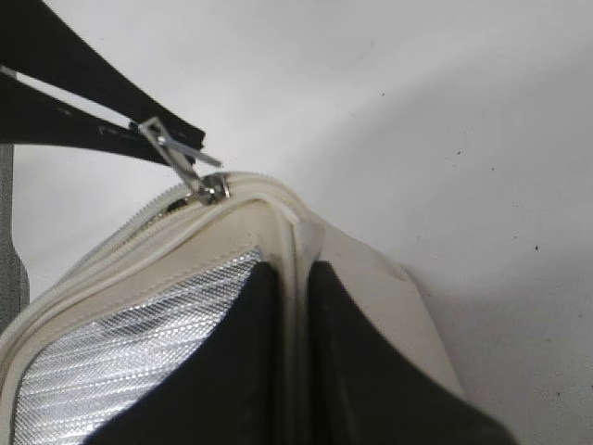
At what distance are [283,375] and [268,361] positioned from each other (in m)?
0.014

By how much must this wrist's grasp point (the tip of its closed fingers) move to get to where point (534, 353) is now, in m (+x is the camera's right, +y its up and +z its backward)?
(0.103, -0.039, -0.077)

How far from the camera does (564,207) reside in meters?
0.214

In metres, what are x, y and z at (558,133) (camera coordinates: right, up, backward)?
(0.128, 0.035, -0.227)

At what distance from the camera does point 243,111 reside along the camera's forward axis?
320 millimetres

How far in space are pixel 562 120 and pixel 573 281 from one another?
0.080 metres

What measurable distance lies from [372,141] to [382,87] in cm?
3.7

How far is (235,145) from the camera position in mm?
311

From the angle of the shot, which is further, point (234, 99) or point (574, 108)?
point (234, 99)

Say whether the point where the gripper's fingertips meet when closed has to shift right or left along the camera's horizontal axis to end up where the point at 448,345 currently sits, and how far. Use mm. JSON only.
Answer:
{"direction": "right", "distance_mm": 71}

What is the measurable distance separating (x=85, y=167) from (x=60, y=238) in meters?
0.060

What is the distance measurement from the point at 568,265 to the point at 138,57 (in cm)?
35.4

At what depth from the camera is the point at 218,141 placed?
1.046 ft

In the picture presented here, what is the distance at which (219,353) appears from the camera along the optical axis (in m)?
0.078

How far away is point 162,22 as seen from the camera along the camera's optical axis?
1.300 feet

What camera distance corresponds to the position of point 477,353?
20.7cm

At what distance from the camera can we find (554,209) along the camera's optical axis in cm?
21.5

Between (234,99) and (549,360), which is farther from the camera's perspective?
(234,99)

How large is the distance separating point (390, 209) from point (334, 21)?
0.146 metres

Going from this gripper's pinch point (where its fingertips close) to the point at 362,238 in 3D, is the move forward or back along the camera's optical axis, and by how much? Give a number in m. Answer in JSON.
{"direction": "forward", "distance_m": 0.128}

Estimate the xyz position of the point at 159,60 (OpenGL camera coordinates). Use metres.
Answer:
(-0.115, 0.120, -0.378)

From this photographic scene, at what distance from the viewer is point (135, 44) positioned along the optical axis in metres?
0.401

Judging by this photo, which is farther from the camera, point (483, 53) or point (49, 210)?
point (49, 210)

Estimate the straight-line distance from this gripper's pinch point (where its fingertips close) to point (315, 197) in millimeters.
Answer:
153

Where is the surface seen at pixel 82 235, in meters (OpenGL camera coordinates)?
(-0.160, -0.022, -0.340)
